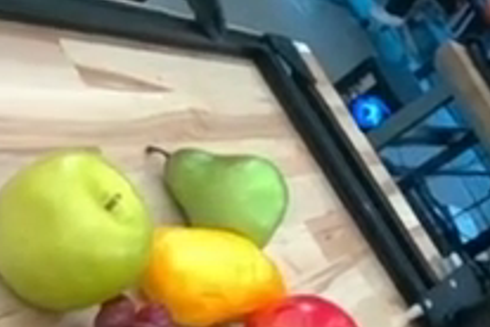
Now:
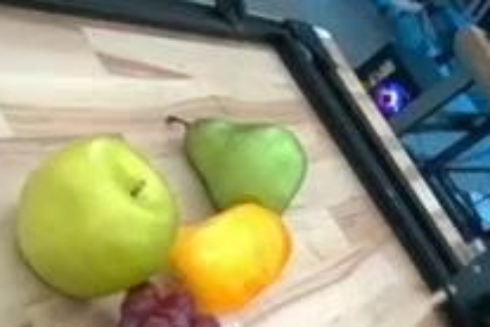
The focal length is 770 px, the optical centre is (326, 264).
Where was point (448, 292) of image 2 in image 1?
[424, 306]
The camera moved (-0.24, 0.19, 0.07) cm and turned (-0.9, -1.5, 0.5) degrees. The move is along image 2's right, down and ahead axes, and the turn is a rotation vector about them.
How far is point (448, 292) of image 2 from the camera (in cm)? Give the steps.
Match in image 1: (424, 306)
Lens distortion: small
Corrected for the turn = (424, 306) rotated by (0.9, 1.5, -0.5) degrees = (445, 293)
Parallax in x = 445 - 448 = -3 px, too small to triangulate
Depth ~ 77.0 cm
